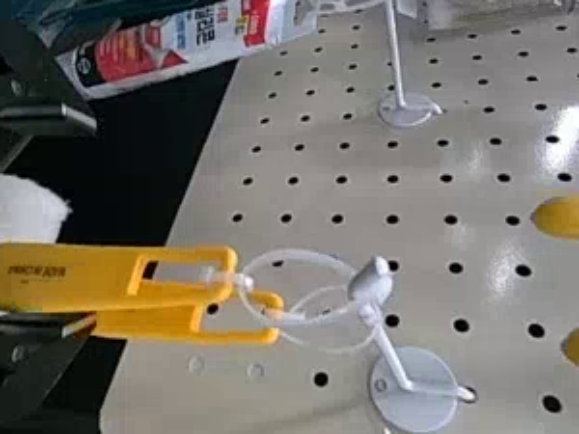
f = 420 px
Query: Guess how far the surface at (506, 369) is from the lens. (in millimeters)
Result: It's 170 mm away.
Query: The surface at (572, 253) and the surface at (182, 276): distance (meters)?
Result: 0.190 m
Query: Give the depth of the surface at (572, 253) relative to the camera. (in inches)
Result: Roughly 7.7 in from the viewpoint.
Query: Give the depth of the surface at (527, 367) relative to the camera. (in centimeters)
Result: It's 16.9 cm away.
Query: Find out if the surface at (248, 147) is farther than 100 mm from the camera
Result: Yes
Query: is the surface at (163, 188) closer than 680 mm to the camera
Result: Yes
